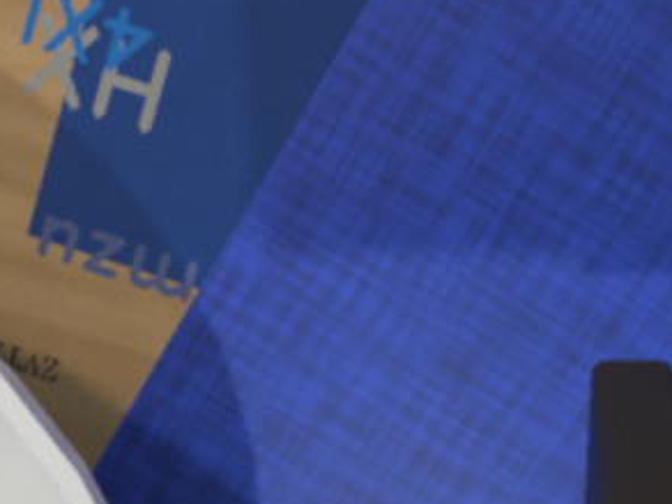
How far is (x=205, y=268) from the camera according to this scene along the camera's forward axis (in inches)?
8.40

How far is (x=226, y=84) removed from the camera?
21.1cm

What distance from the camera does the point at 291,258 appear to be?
0.693 ft

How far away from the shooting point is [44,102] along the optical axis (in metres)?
0.214

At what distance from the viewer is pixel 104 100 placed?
0.213 metres

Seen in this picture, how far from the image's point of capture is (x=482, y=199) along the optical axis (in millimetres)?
207

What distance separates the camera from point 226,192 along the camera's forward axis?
0.696 ft

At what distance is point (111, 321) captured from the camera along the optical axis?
21.6cm

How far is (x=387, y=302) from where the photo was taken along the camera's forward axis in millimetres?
210
